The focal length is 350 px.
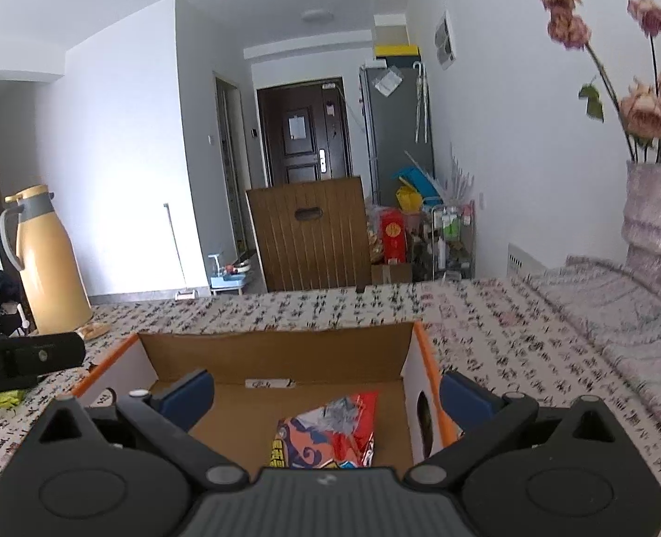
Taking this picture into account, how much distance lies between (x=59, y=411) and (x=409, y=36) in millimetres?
3824

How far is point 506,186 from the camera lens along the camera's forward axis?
4.482ft

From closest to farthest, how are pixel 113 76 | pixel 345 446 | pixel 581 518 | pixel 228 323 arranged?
pixel 581 518 → pixel 345 446 → pixel 228 323 → pixel 113 76

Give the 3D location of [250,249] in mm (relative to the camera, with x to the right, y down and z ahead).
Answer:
(-923, -221, 3962)

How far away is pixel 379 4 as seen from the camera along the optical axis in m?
2.672

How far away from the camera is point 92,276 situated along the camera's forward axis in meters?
2.873

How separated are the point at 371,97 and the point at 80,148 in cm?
267.8

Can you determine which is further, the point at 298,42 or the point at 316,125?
the point at 316,125

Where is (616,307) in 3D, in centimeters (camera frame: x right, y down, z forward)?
(44.0, 5.0, 39.6)

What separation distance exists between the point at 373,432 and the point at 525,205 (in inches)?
49.52

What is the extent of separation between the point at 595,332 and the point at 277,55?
4794mm

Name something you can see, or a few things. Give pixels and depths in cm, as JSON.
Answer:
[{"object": "printed snack bag", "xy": [331, 429], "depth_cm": 24.4}]

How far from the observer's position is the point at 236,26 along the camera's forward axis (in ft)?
10.092

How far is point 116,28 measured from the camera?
2.117 meters

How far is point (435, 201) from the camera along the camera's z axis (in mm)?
2389

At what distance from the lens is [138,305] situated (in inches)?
26.23

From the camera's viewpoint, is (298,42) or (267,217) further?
(298,42)

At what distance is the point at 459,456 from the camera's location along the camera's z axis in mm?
59
